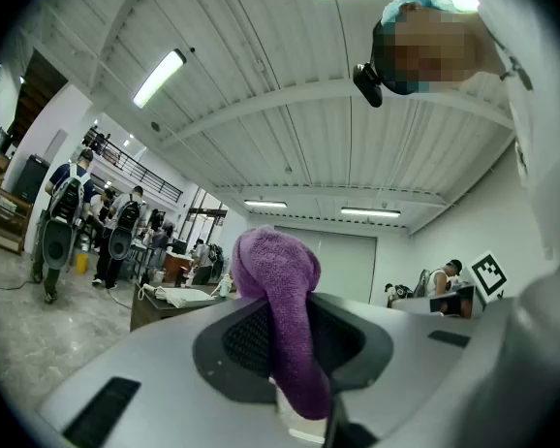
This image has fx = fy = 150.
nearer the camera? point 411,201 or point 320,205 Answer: point 411,201
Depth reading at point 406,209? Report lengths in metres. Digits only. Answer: 2.78
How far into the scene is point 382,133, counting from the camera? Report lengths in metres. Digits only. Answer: 1.42
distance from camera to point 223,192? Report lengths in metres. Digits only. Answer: 3.97
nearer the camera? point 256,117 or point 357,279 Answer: point 256,117
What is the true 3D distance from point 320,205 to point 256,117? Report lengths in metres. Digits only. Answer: 2.64
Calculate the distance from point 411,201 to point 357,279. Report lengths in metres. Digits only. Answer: 2.70
